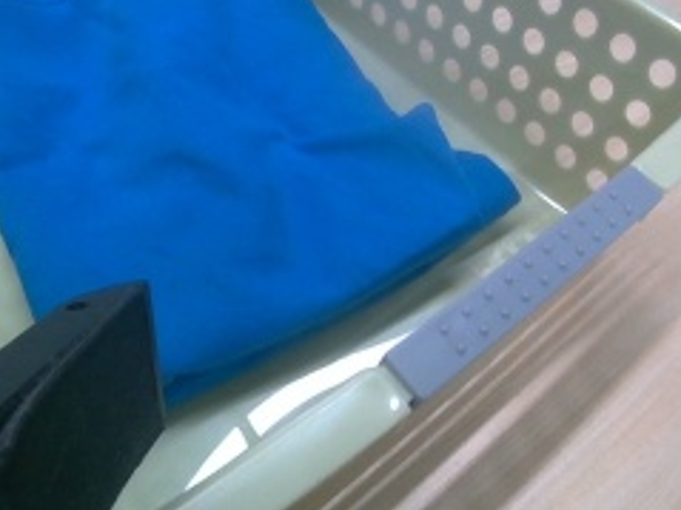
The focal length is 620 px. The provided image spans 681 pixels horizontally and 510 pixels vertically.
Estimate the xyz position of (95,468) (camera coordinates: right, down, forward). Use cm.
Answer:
(-3.0, 2.6, 7.7)

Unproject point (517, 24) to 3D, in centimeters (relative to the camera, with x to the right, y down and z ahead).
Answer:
(6.3, -8.2, 21.7)

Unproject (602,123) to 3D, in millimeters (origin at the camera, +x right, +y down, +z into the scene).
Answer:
(90, -45, 208)

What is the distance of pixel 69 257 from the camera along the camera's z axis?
196 mm

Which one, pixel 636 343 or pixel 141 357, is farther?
pixel 636 343

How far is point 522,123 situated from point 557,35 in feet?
0.122

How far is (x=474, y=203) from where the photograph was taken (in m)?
0.200

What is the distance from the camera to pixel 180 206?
7.84 inches

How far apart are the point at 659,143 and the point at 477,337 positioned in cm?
7.5

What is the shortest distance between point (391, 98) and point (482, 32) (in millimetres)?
52

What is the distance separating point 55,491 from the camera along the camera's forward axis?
0.069 metres

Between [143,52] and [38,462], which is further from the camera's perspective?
[143,52]

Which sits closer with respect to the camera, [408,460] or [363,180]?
[408,460]

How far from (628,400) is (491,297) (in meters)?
0.111

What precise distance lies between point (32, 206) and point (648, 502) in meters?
0.214

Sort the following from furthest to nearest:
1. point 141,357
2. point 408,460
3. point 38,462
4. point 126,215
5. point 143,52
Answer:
point 143,52
point 126,215
point 408,460
point 141,357
point 38,462

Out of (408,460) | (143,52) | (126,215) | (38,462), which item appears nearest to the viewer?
(38,462)

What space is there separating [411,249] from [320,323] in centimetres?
3.7

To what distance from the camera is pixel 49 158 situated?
0.225 m

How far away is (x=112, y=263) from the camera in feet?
0.632

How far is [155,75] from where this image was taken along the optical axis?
225 millimetres

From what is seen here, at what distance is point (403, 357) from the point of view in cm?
10.5

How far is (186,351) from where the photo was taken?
17.0cm
